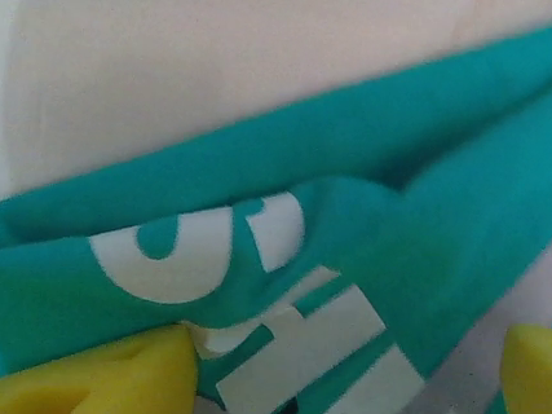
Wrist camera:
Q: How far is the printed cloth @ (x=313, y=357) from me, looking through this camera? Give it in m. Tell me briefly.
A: 0.09 metres.
